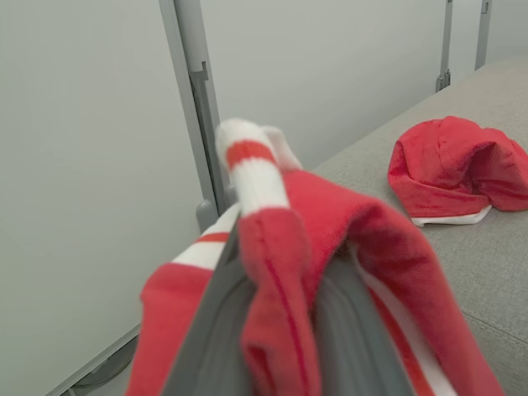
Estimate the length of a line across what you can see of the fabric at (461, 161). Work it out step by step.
Physical size ≈ 12.8 cm
Edge pixels: (449, 115), (477, 222)
Size in the image = √((477 − 449)² + (222 − 115)²) = 111 px
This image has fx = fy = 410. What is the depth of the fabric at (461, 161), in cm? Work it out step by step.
Depth = focal length × physical size / size in the image = 410 × 12.8 / 111 = 47.3 cm
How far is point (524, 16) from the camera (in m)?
1.249
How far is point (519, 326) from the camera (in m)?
0.362
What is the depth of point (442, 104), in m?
0.799
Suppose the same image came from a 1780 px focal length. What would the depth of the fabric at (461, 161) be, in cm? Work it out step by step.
Depth = focal length × physical size / size in the image = 1780 × 12.8 / 111 = 205.3 cm
